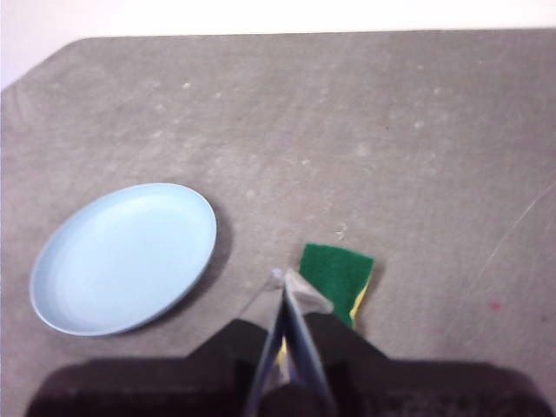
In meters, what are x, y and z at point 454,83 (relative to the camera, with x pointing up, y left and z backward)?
(0.183, -0.251, -0.582)

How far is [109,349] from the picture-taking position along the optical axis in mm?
374

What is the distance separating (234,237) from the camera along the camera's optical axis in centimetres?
44.6

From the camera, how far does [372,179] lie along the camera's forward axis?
475 millimetres

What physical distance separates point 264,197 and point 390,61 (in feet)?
1.15

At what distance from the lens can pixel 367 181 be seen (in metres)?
0.47

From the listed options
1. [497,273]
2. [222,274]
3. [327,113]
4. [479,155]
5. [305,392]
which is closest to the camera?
[305,392]

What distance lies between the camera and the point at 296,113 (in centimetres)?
59.5

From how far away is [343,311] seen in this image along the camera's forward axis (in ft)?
1.10

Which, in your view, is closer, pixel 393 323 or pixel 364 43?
pixel 393 323

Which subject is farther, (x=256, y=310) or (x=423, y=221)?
(x=423, y=221)

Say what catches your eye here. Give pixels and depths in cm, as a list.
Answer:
- sponge (337, 272): 35.3 cm

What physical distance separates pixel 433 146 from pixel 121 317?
41.1cm

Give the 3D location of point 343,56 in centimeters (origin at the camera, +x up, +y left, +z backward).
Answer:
(26.5, -10.3, -69.2)

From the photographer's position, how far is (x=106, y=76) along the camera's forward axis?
2.588ft

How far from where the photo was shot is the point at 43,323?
15.96 inches

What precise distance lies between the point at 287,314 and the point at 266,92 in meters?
0.58

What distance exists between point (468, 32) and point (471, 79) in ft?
0.50
